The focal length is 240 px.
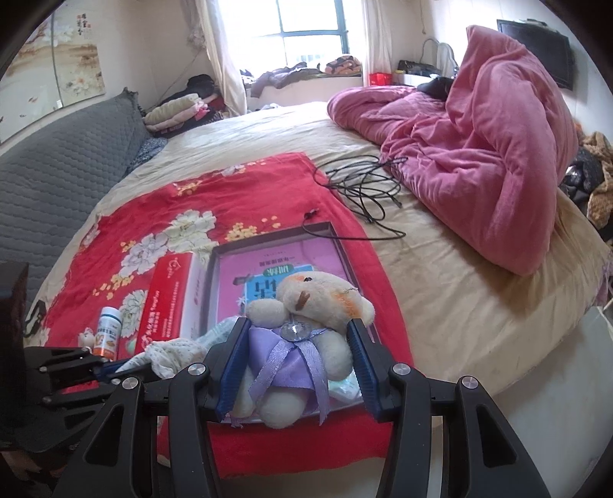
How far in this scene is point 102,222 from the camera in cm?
63.4

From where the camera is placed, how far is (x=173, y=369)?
151 mm

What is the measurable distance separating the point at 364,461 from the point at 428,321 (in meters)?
0.212

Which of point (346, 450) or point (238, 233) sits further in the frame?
point (238, 233)

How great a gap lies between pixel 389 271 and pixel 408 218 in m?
0.165

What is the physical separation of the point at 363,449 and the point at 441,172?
0.503m

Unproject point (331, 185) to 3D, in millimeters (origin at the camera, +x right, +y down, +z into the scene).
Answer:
(75, -193, 575)

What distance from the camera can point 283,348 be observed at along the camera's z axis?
0.330ft

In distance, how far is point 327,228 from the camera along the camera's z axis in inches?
16.84

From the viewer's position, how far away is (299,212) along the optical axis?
510 millimetres

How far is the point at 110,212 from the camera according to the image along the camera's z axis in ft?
2.371

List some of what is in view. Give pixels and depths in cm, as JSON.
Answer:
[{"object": "lid", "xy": [333, 241], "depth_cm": 41.9}, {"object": "purple dress", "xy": [272, 354], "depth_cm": 9.9}, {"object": "pink duvet", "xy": [479, 153], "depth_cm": 30.3}]

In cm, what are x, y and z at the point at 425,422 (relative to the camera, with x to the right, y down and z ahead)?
(3.5, 4.5, 4.9)

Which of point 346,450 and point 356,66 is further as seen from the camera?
point 356,66

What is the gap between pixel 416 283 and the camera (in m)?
0.342

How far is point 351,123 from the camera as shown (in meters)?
0.861

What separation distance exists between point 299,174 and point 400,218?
1.049 ft

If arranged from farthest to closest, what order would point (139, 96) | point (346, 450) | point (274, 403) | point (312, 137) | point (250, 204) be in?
point (139, 96) → point (312, 137) → point (250, 204) → point (346, 450) → point (274, 403)
